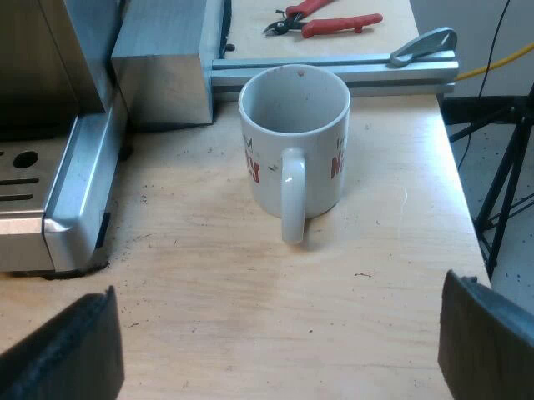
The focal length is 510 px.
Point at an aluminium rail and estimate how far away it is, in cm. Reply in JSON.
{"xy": [367, 73], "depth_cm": 49.8}
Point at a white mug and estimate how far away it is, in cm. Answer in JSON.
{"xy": [294, 146], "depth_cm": 35.9}
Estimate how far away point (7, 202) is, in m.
0.376
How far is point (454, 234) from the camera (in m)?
0.403
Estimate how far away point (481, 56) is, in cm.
139.3
